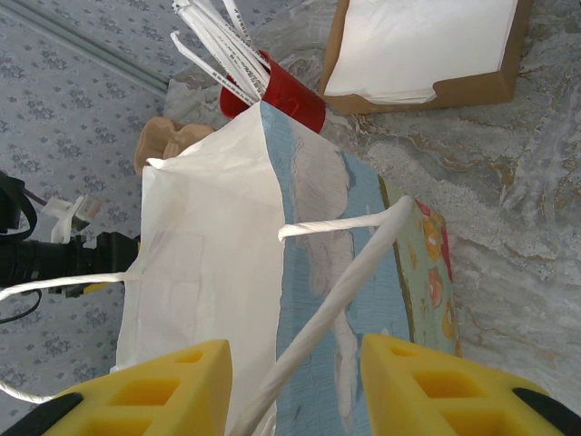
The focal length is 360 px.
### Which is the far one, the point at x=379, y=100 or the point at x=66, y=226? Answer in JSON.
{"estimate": "point at x=66, y=226"}

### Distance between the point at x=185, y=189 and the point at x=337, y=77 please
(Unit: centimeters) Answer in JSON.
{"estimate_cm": 29.0}

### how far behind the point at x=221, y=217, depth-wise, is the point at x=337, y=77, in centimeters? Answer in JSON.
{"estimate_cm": 20.3}

